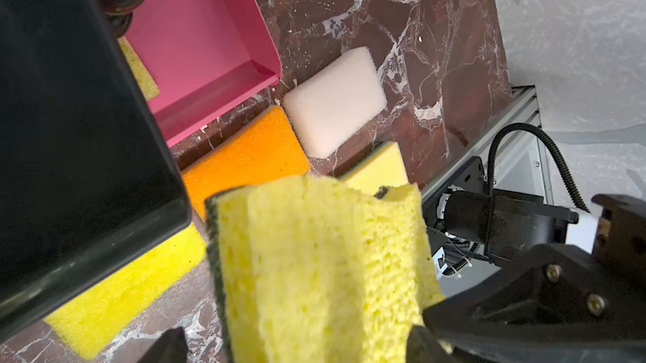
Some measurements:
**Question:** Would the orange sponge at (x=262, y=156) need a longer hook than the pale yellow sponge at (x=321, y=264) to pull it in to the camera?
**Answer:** yes

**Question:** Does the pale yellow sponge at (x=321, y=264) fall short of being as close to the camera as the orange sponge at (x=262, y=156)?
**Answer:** no

